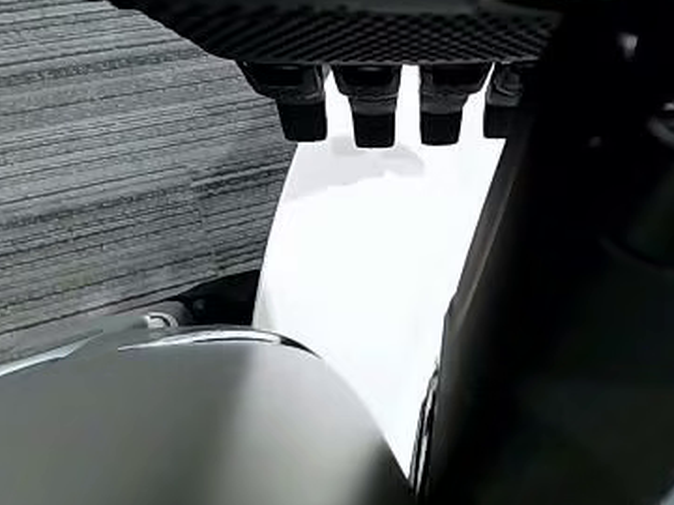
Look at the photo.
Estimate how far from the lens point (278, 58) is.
8.5 centimetres
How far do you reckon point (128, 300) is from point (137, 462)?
74.1 centimetres
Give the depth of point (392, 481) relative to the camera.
9.5 centimetres
